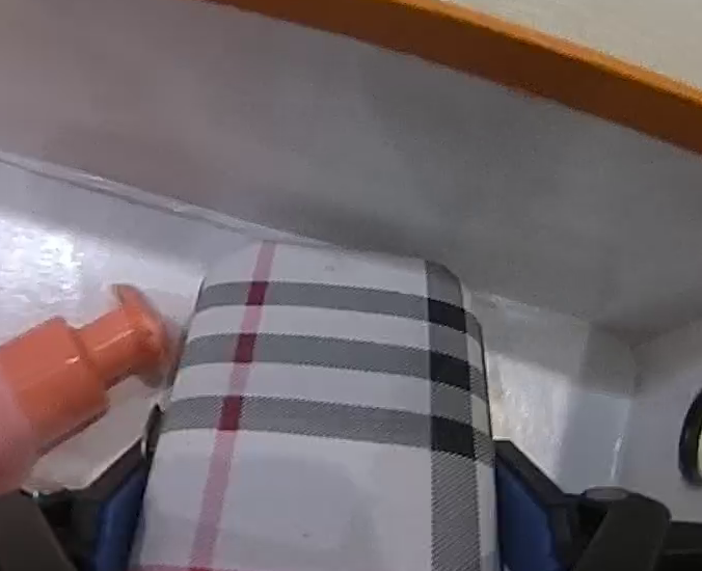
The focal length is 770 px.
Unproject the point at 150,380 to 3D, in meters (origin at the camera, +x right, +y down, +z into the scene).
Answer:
(-0.048, 0.023, 0.182)

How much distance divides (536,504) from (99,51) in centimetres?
10.1

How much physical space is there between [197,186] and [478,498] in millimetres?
101

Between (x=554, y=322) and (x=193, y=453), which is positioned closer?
(x=193, y=453)

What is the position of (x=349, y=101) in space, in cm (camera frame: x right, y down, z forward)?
(0.0, -2.9, 12.0)

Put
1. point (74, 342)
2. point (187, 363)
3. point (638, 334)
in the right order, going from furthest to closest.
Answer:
1. point (638, 334)
2. point (74, 342)
3. point (187, 363)

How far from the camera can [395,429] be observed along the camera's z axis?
4.55 inches

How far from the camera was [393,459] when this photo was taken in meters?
0.11

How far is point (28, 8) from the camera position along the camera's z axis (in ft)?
0.38

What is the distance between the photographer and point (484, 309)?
196 mm

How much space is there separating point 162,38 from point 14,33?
0.03 metres

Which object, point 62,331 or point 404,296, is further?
point 62,331

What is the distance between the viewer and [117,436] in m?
0.18

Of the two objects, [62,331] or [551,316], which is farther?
[551,316]

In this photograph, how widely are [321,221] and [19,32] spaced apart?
80 millimetres

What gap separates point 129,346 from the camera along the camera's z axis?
16.0cm

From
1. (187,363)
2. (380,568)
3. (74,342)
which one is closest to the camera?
(380,568)

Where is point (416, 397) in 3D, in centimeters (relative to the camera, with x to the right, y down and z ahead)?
(1.0, 1.7, 12.1)

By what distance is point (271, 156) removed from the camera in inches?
5.87

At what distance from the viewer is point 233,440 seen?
0.11 meters

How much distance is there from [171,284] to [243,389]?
0.262ft

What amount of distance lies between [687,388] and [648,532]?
95mm

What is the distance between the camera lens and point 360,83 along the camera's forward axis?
11.3 cm
